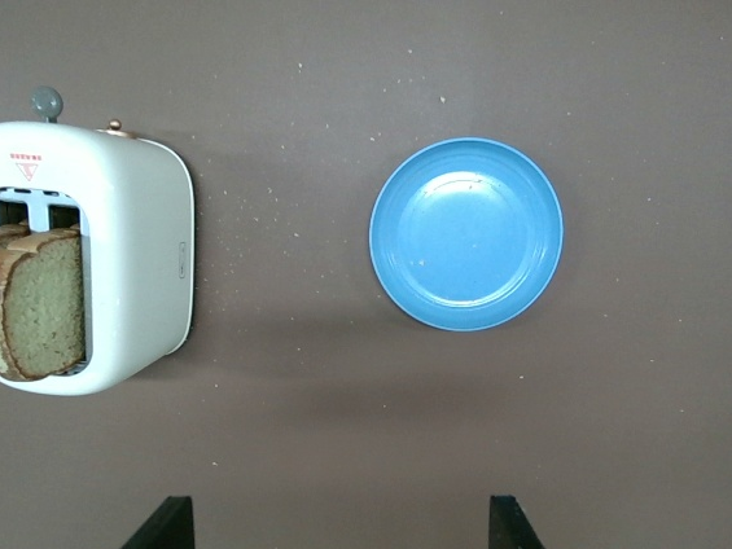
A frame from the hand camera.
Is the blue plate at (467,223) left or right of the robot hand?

right

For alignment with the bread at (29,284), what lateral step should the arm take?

left 23.4 cm

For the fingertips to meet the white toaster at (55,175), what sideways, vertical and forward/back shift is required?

left 23.5 cm, up 15.0 cm, forward 23.0 cm

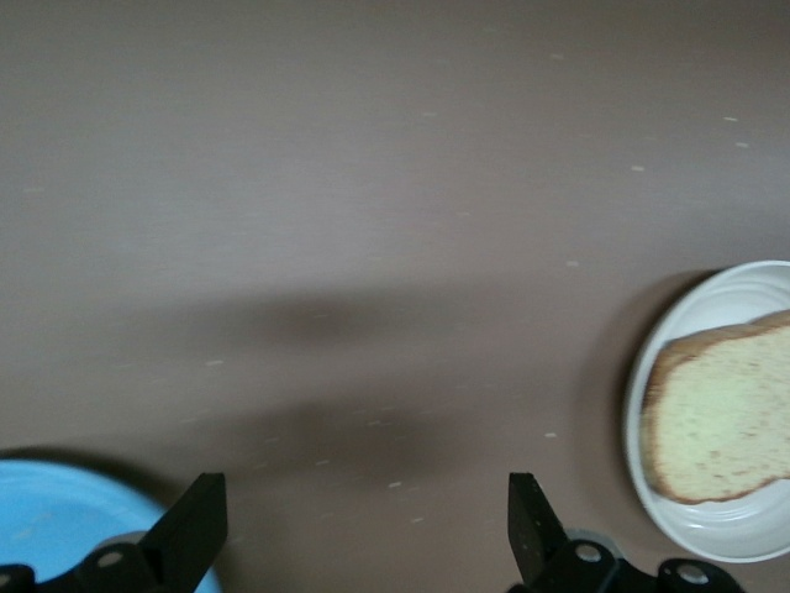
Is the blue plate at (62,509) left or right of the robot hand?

left

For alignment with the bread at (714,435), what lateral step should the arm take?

right 21.7 cm

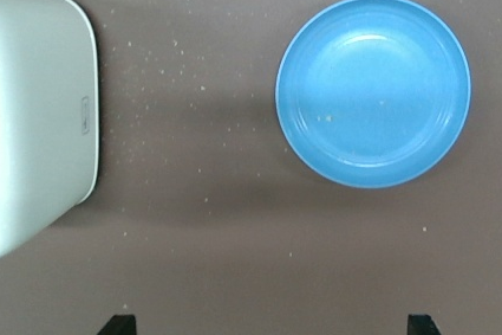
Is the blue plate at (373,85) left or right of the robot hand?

right

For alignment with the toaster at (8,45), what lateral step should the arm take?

left 21.0 cm

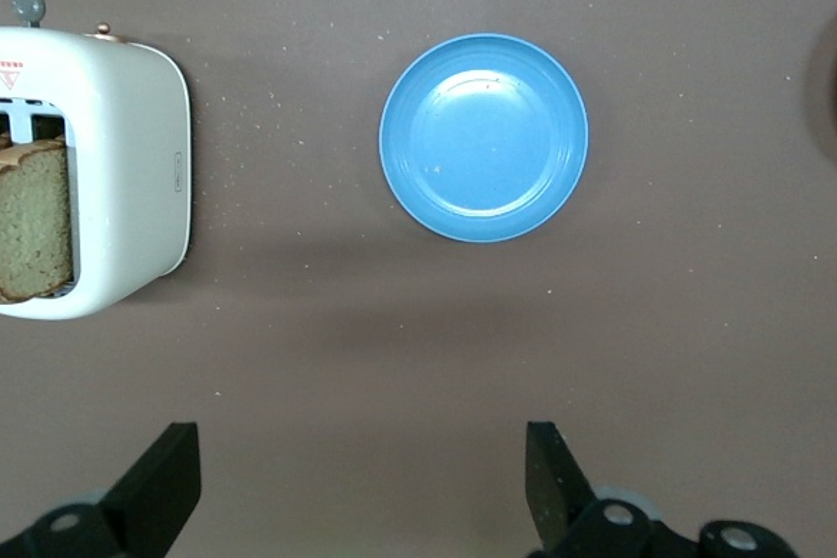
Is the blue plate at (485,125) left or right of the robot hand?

right

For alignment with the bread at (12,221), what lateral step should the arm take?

left 24.8 cm

